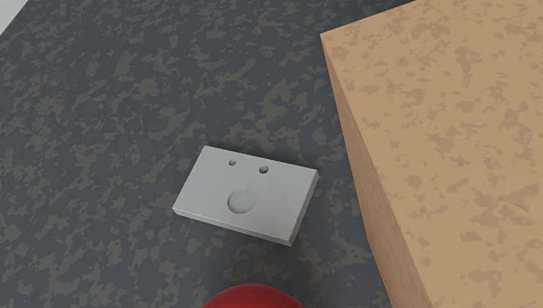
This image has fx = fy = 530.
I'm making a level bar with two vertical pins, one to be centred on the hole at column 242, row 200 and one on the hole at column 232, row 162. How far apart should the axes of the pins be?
approximately 3.0 cm
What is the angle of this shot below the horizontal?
approximately 54°
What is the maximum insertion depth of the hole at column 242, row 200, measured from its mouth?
approximately 0.3 cm
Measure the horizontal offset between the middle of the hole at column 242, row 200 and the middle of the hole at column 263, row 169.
approximately 2.5 cm
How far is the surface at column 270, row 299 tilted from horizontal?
approximately 48°
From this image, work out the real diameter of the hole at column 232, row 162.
approximately 0.5 cm
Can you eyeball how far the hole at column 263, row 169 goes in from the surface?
approximately 0.6 cm
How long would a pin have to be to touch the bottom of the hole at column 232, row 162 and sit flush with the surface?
approximately 0.3 cm
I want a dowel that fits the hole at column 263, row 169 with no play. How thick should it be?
approximately 0.6 cm
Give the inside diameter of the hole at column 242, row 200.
approximately 1.9 cm
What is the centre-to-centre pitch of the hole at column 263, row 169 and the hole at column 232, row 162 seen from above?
approximately 2.3 cm
